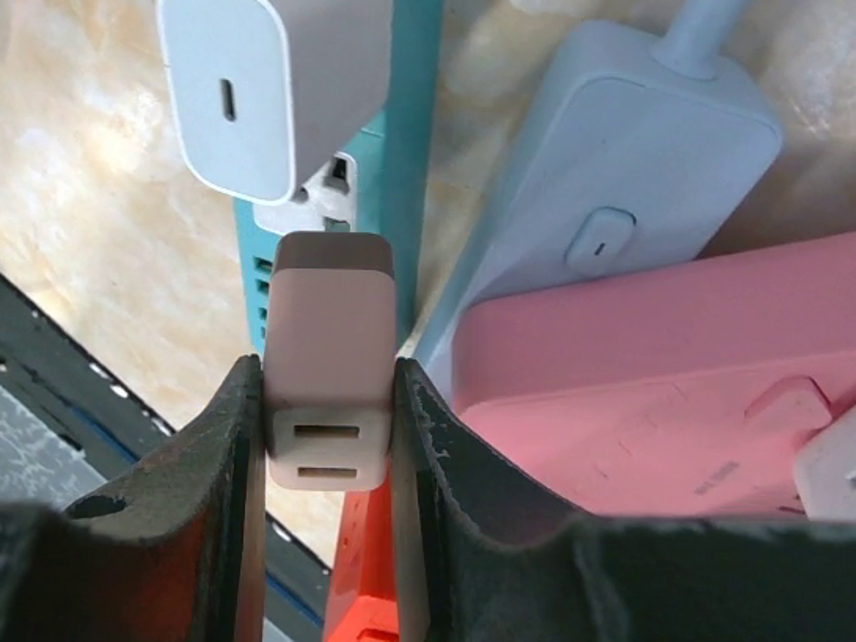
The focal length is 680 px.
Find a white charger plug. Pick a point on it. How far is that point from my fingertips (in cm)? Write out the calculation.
Where the fingertips would meet: pixel (337, 368), depth ≈ 14.9 cm
White charger plug: pixel (274, 19), depth ≈ 10.9 cm
Ahead = object depth − fingertip depth = 10.9 − 14.9 = -4.0 cm
Right of the fingertips ≈ -0.9 cm
Down from the fingertips ≈ -6.1 cm
Distance = √(ahead² + right² + down²) = √((-4.0)² + (-0.9)² + (-6.1)²) = 7.3 cm
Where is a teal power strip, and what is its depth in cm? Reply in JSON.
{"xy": [376, 148], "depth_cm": 16.7}
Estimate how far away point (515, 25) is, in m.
0.16
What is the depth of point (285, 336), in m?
0.13
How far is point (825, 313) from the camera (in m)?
0.13
